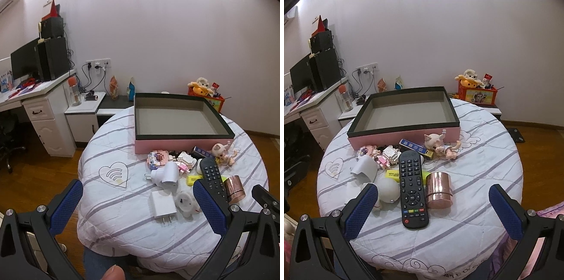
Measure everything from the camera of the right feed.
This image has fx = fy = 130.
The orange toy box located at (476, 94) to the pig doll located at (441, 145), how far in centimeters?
93.5 centimeters
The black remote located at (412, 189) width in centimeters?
4.2 centimeters
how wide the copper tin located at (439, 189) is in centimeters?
4.1 centimeters
